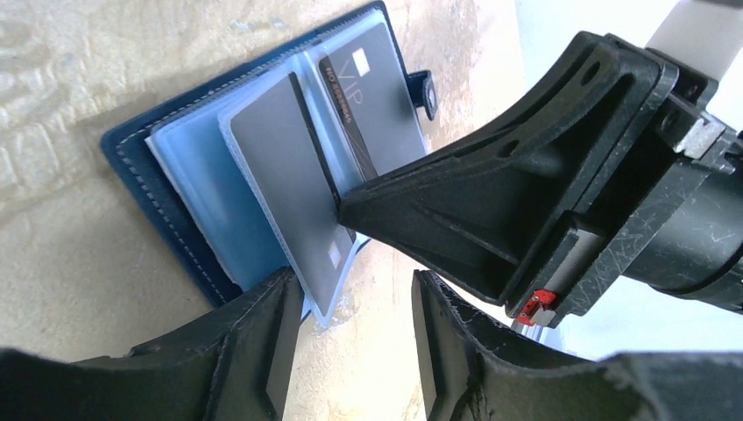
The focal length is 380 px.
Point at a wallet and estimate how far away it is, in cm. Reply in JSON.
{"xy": [241, 160], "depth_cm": 12.6}
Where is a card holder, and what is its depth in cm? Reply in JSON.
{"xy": [159, 162], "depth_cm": 11.1}
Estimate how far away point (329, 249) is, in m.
0.171
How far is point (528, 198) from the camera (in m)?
0.134
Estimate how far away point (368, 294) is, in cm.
21.2
